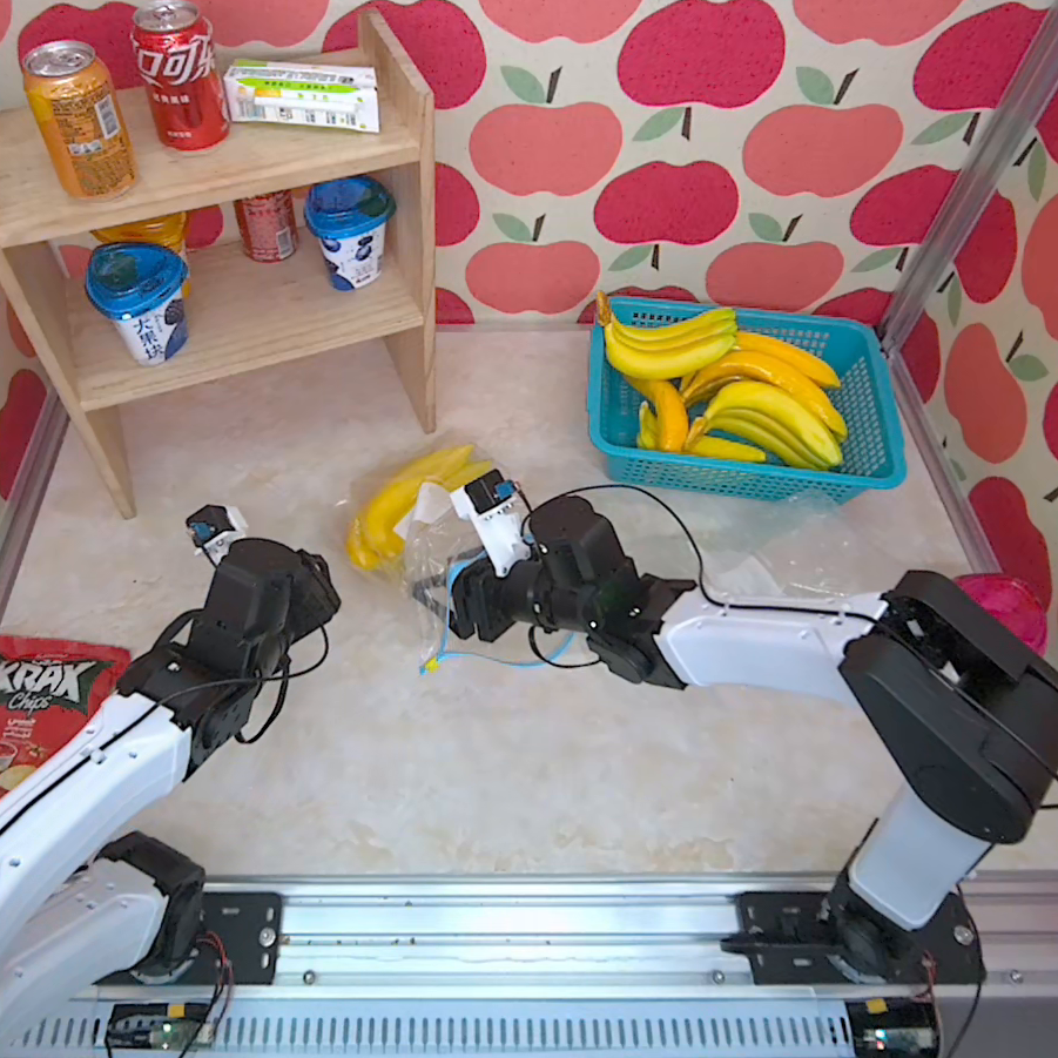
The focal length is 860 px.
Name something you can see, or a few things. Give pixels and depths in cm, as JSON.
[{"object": "white green box", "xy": [339, 96], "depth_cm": 77.5}, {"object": "yellow container on shelf", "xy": [167, 230], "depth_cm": 89.3}, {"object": "red cola can", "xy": [175, 46], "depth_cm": 70.2}, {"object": "wooden two-tier shelf", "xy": [246, 318], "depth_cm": 95.5}, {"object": "small red can", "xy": [269, 223], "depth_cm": 95.4}, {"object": "orange drink can", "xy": [68, 87], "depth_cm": 65.4}]
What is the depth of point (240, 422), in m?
1.131
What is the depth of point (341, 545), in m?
0.964
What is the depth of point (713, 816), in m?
0.828
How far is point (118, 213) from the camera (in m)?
0.733
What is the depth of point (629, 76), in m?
0.998
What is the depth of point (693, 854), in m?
0.804
